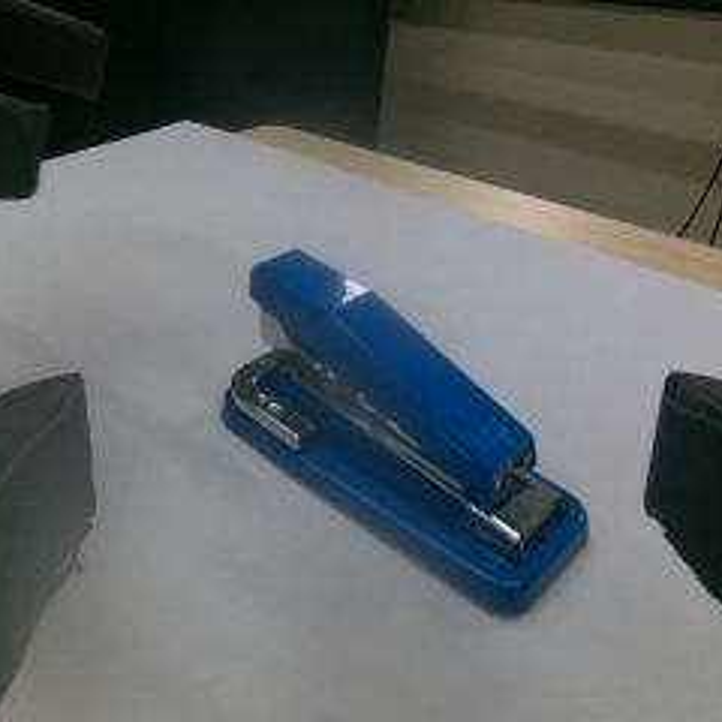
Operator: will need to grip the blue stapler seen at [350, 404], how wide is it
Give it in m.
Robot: 0.058 m
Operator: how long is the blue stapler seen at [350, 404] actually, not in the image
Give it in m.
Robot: 0.128 m
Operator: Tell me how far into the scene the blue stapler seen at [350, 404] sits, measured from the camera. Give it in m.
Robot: 0.221 m
